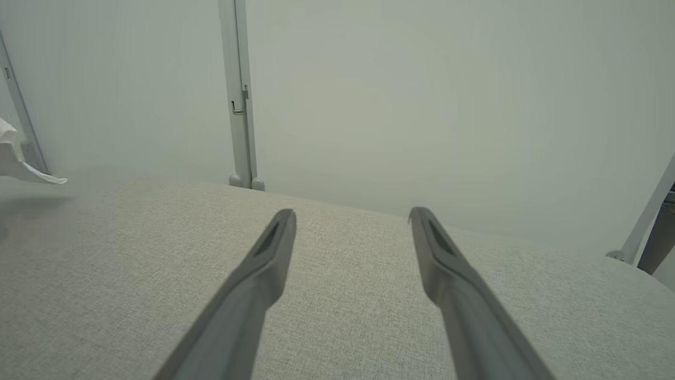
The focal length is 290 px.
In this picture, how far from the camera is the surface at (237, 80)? 733 mm
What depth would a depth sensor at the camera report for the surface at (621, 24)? 470 mm
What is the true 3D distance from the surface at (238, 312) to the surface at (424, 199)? 667 mm
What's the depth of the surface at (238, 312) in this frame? 69 mm
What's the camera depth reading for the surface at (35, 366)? 204 mm
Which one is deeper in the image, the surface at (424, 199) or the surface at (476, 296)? the surface at (424, 199)
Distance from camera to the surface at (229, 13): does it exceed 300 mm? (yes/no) yes
